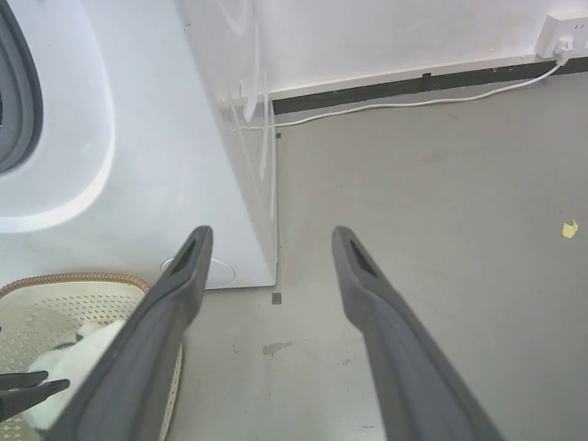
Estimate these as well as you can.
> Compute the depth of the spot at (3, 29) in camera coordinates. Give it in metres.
Roughly 0.194 m from the viewpoint.
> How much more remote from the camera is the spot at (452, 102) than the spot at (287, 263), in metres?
Around 0.208 m deeper.
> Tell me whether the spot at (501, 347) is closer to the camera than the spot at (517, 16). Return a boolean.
true
